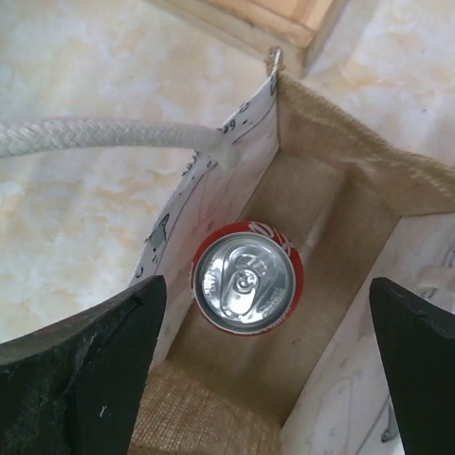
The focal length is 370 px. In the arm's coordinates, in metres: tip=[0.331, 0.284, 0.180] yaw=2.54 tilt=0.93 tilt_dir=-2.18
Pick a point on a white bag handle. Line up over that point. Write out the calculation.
White bag handle: at (0, 139)
Going straight down, the gripper lands at: (268, 273)
Gap right in the image ≈ -0.069 m
Gap up in the image ≈ 0.039 m
Image right, in the arm's axes = (cos(yaw), sin(yaw)) = (cos(2.54), sin(2.54)) = (-0.824, 0.566)
Image up, in the arm's axes = (-sin(yaw), cos(yaw)) = (-0.566, -0.824)
Move = gap right × image right + gap up × image up = -0.069 × (-0.824, 0.566) + 0.039 × (-0.566, -0.824) = (0.035, -0.071) m
Target = tip + move = (0.331, 0.284) + (0.035, -0.071) = (0.366, 0.213) m
Length of the move = √(0.035² + (-0.071)²) = 0.079 m
Lined up already (within 0.02 m)? 0.079 ≥ 0.02, so no
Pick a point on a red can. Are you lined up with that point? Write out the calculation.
Red can: at (246, 267)
Going straight down, the gripper lands at: (268, 273)
Gap right in the image ≈ -0.012 m
Gap up in the image ≈ 0.003 m
Image right, in the arm's axes = (cos(yaw), sin(yaw)) = (cos(2.54), sin(2.54)) = (-0.824, 0.566)
Image up, in the arm's axes = (-sin(yaw), cos(yaw)) = (-0.566, -0.824)
Move = gap right × image right + gap up × image up = -0.012 × (-0.824, 0.566) + 0.003 × (-0.566, -0.824) = (0.008, -0.009) m
Target = tip + move = (0.331, 0.284) + (0.008, -0.009) = (0.339, 0.275) m
Length of the move = √(0.008² + (-0.009)²) = 0.012 m
Lined up (within 0.02 m)? 0.012 < 0.02, so yes
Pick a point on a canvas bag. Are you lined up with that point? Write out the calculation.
Canvas bag: at (314, 175)
Going straight down, the gripper lands at: (268, 273)
Gap right in the image ≈ 0.037 m
Gap up in the image ≈ 0.075 m
Image right, in the arm's axes = (cos(yaw), sin(yaw)) = (cos(2.54), sin(2.54)) = (-0.824, 0.566)
Image up, in the arm's axes = (-sin(yaw), cos(yaw)) = (-0.566, -0.824)
Move = gap right × image right + gap up × image up = 0.037 × (-0.824, 0.566) + 0.075 × (-0.566, -0.824) = (-0.073, -0.041) m
Target = tip + move = (0.331, 0.284) + (-0.073, -0.041) = (0.258, 0.243) m
Length of the move = √((-0.073)² + (-0.041)²) = 0.084 m
Lined up (within 0.02 m)? 0.084 ≥ 0.02, so no
